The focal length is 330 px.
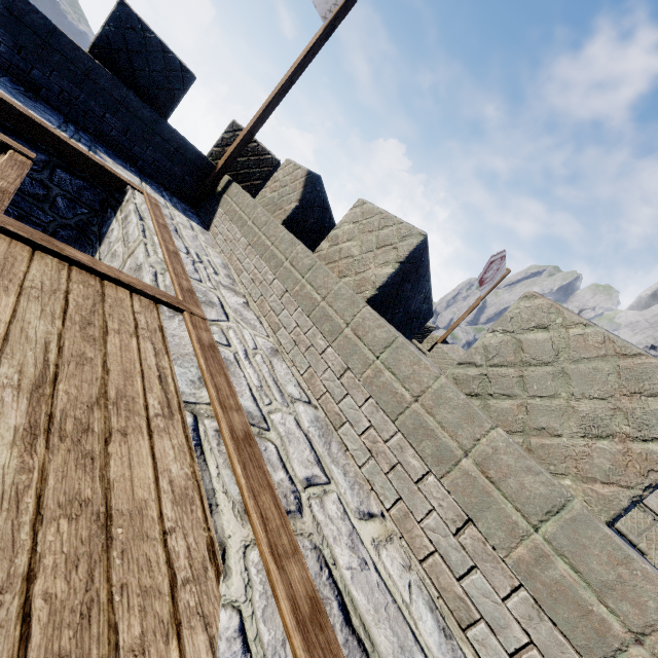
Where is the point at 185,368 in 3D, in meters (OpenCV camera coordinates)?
(-0.91, 0.25, 2.09)

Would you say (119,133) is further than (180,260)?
Yes

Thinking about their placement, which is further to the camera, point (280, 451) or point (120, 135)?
point (120, 135)

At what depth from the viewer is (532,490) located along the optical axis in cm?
195

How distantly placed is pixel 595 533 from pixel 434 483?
0.87m

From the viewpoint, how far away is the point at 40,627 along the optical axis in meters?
0.79

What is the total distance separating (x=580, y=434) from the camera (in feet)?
6.99

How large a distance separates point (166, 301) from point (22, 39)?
5.46m

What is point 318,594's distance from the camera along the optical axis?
4.55ft

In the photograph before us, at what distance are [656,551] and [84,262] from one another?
12.6 metres

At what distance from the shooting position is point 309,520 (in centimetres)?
178

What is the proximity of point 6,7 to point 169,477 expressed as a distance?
697cm

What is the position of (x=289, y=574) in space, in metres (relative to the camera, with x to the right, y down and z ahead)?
(-0.16, 1.02, 1.37)

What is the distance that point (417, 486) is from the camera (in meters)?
2.34

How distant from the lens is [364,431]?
275 centimetres

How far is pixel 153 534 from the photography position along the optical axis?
115 cm

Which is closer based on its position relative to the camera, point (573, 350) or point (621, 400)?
point (621, 400)

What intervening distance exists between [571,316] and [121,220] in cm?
504

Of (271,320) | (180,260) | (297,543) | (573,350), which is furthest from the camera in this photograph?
(271,320)

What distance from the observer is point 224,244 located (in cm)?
564

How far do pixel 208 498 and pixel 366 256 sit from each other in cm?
309

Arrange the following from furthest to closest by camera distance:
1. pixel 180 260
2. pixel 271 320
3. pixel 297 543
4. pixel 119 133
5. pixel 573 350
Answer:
pixel 119 133, pixel 271 320, pixel 180 260, pixel 573 350, pixel 297 543

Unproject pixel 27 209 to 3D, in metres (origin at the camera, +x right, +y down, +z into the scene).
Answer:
(-4.26, -1.69, 4.65)
